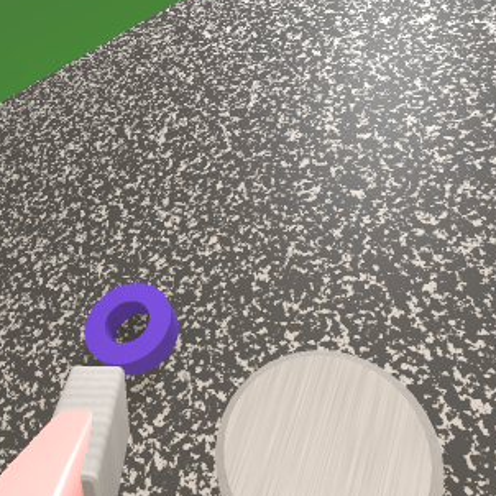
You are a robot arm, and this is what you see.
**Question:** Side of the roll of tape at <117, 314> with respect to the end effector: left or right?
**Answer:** The roll of tape at <117, 314> is positioned to the gripper's left.

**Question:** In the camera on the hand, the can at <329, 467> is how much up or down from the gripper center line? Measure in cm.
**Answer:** In the end effector frame, the vertical misalignment between the approach axis and the can at <329, 467> is 6.2 centimeters down.

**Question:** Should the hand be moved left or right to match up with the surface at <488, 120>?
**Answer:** To center on the surface at <488, 120>, the arm must translate right.

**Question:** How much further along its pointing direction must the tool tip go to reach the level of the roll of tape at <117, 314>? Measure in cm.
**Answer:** Only counting the approach direction, the roll of tape at <117, 314> is forward of the fingertip plane by 21.0 centimeters.

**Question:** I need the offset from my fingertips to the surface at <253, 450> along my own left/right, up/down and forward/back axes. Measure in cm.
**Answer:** Relative to the jaws and in their own frame, the surface at <253, 450> is 0.9 centimeters to the left, 6.4 centimeters down and 4.5 centimeters forward.

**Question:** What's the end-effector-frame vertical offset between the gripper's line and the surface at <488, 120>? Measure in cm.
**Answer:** In the end effector frame, the vertical misalignment between the approach axis and the surface at <488, 120> is 0.1 centimeters up.

